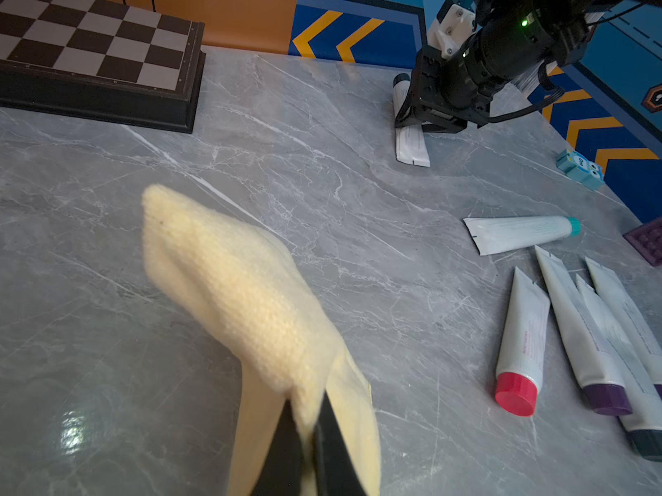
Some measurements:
<question>What depth does the camera see the point at (67, 225) at (cm)?</question>
<answer>That's 21.2 cm.</answer>
<question>How much depth separates the point at (62, 469) from the point at (486, 468) (cm)?</question>
<answer>8.2 cm behind.</answer>
<question>Which one's further back, the point at (439, 279) or the point at (141, 362)?</question>
<answer>Probably the point at (439, 279).</answer>
<question>Could you estimate how far the point at (495, 385) is from the camera (cm)?</question>
<answer>It's roughly 27.1 cm from the lens.</answer>
